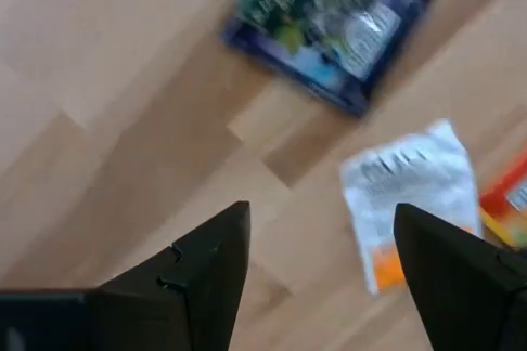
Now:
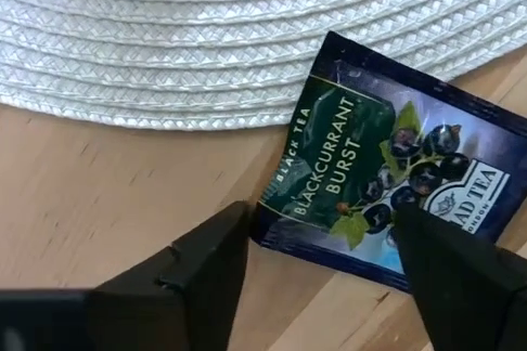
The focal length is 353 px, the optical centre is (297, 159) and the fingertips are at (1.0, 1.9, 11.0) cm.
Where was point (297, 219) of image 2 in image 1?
[255, 24]
